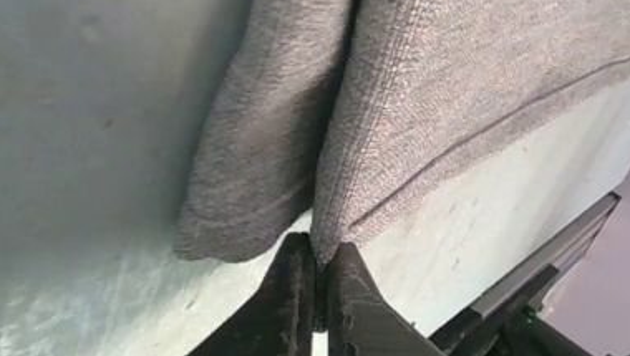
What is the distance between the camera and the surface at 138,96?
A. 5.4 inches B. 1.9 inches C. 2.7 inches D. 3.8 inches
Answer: D. 3.8 inches
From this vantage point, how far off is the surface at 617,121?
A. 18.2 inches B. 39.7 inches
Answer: A. 18.2 inches
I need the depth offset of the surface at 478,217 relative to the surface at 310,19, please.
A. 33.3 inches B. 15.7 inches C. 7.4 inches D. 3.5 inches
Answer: C. 7.4 inches
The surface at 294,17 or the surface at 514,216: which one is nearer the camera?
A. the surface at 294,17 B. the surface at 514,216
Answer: A. the surface at 294,17
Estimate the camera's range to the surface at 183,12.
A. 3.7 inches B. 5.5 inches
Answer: A. 3.7 inches
